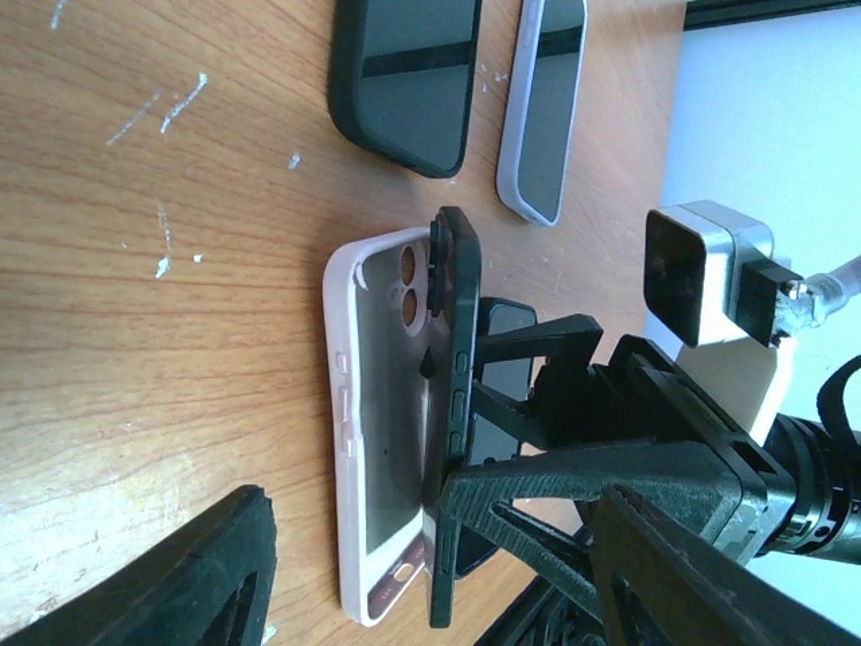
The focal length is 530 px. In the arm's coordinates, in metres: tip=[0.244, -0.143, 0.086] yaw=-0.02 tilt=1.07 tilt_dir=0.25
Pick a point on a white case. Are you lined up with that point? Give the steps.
White case: pixel (374, 579)
Where the gripper would land if lowered straight down: (166, 431)
Error right in the picture: about 0.077 m
Error up in the picture: about -0.090 m
Picture right, in the arm's axes = (cos(yaw), sin(yaw)) = (cos(-0.02), sin(-0.02)) = (1.000, -0.020)
Picture up, in the arm's axes = (-sin(yaw), cos(yaw)) = (0.020, 1.000)
Move = error right * picture right + error up * picture up = 0.077 * (1.000, -0.020) + (-0.090) * (0.020, 1.000) = (0.075, -0.092) m
Goal = tip + move = (0.244, -0.143) + (0.075, -0.092) = (0.319, -0.235) m
Distance to move = sqrt(0.075^2 + (-0.092)^2) = 0.119 m
Lined up (within 0.02 m)? 0.119 >= 0.02, so no
